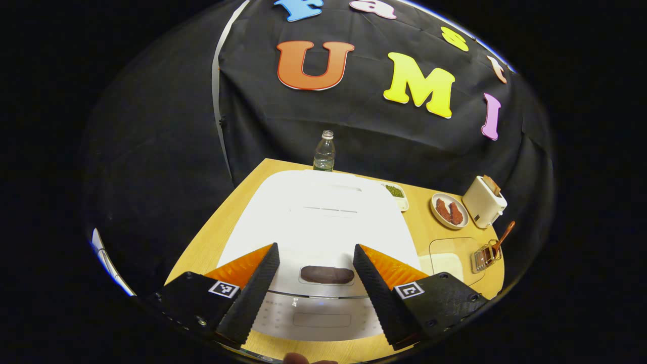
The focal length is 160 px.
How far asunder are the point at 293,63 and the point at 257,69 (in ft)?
0.502

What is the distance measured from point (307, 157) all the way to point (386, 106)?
1.323 ft

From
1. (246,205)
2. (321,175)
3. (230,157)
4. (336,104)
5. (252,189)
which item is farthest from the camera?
(230,157)

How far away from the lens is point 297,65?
45.1 cm

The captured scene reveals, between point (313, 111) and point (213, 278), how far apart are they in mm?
621

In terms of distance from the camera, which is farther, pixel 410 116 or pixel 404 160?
pixel 404 160

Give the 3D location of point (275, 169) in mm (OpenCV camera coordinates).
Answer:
(-181, -66, 599)

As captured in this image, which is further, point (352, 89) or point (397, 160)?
point (397, 160)

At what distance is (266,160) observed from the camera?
2.124 feet

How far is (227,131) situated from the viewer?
0.626 m

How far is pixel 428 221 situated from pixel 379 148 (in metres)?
0.373

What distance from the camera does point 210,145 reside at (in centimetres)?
58.6

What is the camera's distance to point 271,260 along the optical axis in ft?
0.406

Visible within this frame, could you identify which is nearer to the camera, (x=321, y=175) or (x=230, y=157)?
(x=321, y=175)

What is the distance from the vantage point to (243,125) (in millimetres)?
607

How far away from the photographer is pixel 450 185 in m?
0.667

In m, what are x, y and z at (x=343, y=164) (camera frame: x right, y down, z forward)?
(0.087, -0.094, 0.671)

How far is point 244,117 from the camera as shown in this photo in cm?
58.5

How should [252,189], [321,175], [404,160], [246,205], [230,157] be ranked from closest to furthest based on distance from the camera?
[321,175] < [246,205] < [252,189] < [404,160] < [230,157]

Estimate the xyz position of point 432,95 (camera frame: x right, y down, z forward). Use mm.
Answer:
(449, -411, 447)

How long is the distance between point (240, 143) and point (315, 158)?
1.475 ft

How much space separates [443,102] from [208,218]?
4.235ft

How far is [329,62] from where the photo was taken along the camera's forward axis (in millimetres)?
442
